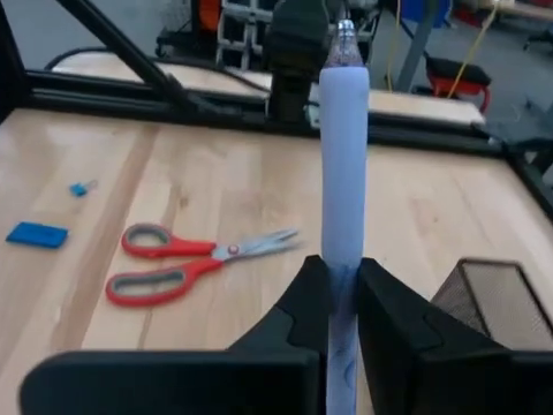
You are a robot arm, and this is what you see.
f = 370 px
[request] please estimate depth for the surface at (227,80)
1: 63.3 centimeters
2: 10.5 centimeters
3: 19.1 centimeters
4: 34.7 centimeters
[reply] 1
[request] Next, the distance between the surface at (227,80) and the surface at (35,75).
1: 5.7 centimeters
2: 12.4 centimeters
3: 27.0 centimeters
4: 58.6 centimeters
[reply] 3
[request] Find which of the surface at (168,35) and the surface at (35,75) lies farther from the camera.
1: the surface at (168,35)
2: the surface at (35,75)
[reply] 1
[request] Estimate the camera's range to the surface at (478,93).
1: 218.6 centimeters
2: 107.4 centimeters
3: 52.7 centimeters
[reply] 1
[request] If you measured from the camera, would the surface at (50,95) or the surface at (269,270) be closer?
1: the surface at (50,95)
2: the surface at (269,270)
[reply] 2
